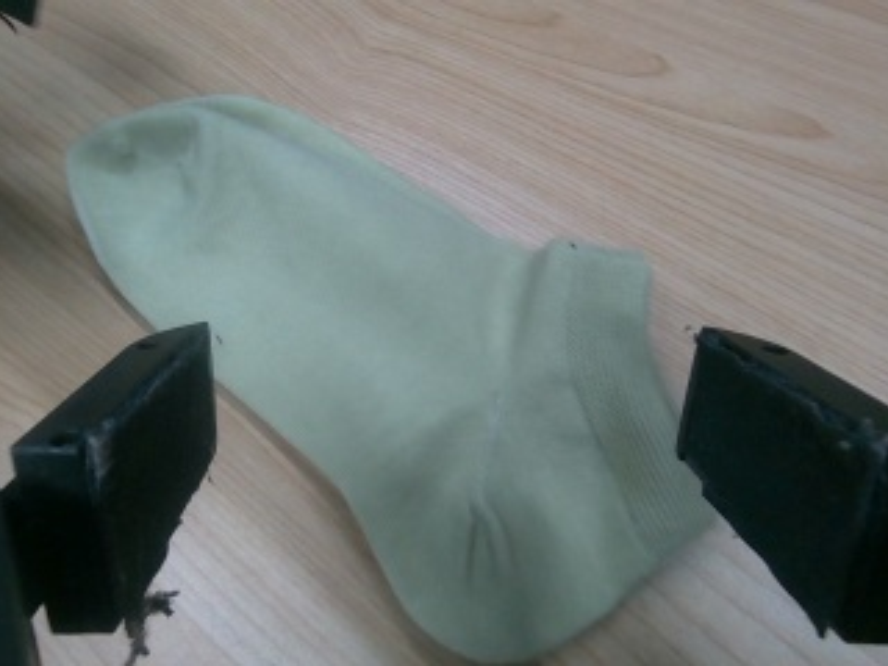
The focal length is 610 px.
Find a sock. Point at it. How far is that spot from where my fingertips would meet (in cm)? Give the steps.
Where the fingertips would meet: at (435, 367), depth ≈ 11.2 cm
Sock: at (381, 403), depth ≈ 15.4 cm
Ahead = object depth - fingertip depth = 15.4 - 11.2 = 4.2 cm
Right of the fingertips ≈ -1.0 cm
Down from the fingertips ≈ 1.2 cm
Distance = √(ahead² + right² + down²) = √(4.2² + (-1.0)² + 1.2²) = 4.5 cm
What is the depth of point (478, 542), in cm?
13.4
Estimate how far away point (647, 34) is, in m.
0.203
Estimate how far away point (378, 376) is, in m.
0.157
